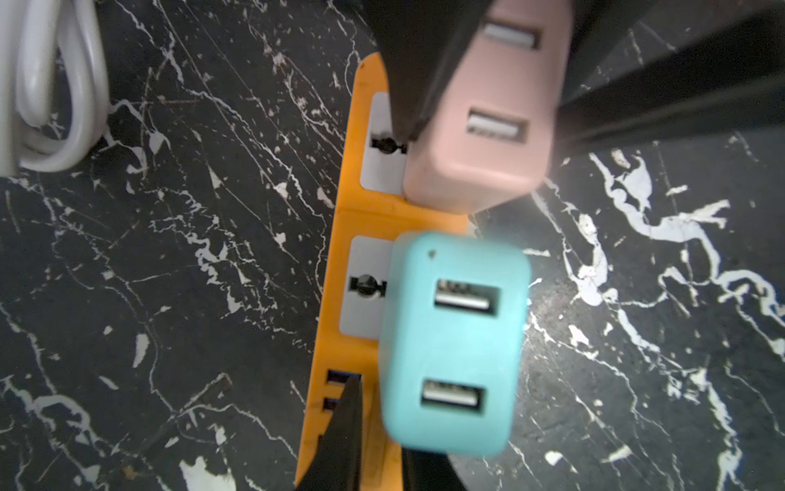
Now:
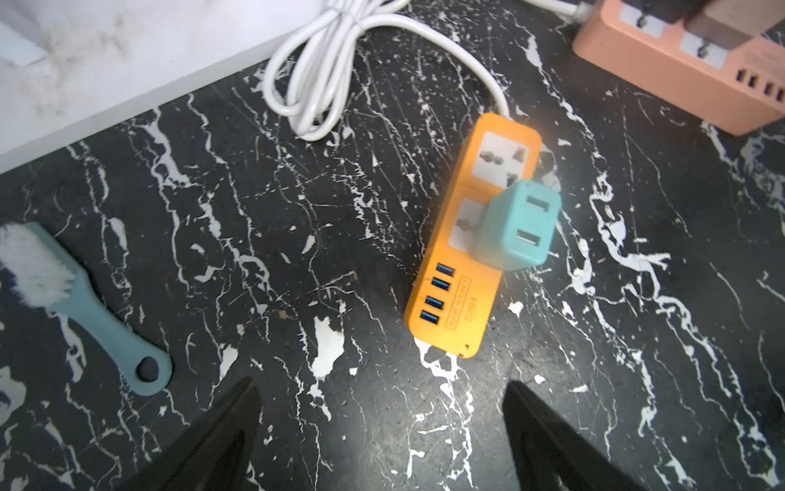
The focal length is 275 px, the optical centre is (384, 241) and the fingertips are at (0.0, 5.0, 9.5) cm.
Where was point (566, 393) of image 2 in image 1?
[598, 466]
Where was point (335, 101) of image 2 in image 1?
[73, 93]
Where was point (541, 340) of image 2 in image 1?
[545, 397]
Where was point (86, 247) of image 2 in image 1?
out of view
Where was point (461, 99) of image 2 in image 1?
[337, 28]
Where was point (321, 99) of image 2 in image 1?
[15, 96]
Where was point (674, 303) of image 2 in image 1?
[746, 278]
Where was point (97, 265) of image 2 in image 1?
out of view
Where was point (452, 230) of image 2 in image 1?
[344, 300]
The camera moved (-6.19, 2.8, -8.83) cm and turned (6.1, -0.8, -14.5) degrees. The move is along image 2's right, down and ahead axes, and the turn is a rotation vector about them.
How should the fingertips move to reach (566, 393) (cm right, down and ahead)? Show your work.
Same point in image 1: (598, 466)
Lens distortion: small
With the camera's turn undone = (598, 466) rotated by (-6.1, 0.8, 14.5) degrees = (554, 578)
Parallax in y = 578 − 393 = 185 px
Pixels from centre = 578 − 241 = 337 px
Depth = (focal length × move down − pixels from centre × move ahead) ÷ parallax = (275 × 2.8 − 337 × (-8.83)) ÷ 185 = (770 − (-2975.71)) ÷ 185 = 3745.71 ÷ 185 = 20.2 cm
Right of the camera ≈ 13.4 cm
Down from the camera ≈ 10.4 cm
From the fingertips = (right, down, depth) − fingertips = (13.4, 10.4, 20.2) − (0.0, 5.0, 9.5) = (13.4, 5.4, 10.7) cm
Between the fingers? no
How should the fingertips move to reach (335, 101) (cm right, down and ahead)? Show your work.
Same point in image 1: (73, 93)
Lens distortion: small
With the camera's turn undone = (73, 93) rotated by (-6.1, 0.8, 14.5) degrees = (140, 65)
Parallax in x = 140 − 335 = -195 px
Pixels from centre = 140 − 384 = -244 px
Depth = (focal length × move right − pixels from centre × move ahead) ÷ parallax = (275 × (-6.19) − (-244) × (-8.83)) ÷ (-195) = (-1702.25 − 2154.52) ÷ (-195) = -3856.77 ÷ (-195) = 19.8 cm
Right of the camera ≈ -3.5 cm
Down from the camera ≈ -9.4 cm
From the fingertips = (right, down, depth) − fingertips = (-3.5, -9.4, 19.8) − (0.0, 5.0, 9.5) = (-3.5, -14.4, 10.3) cm
Between the fingers? no
